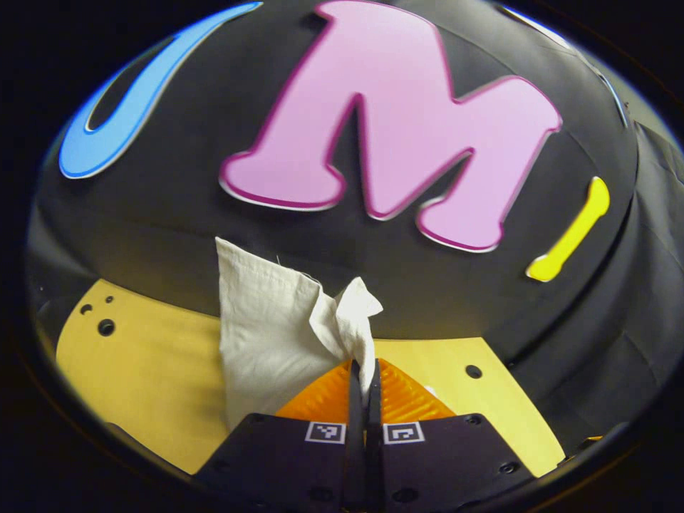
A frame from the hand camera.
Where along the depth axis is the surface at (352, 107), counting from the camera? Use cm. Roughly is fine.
Approximately 14 centimetres.
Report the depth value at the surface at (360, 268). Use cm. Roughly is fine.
Approximately 25 centimetres.
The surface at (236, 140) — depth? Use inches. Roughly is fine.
Approximately 6 inches.
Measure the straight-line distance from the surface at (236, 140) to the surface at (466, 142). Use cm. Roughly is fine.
Approximately 19 centimetres.
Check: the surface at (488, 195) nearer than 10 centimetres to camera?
No.
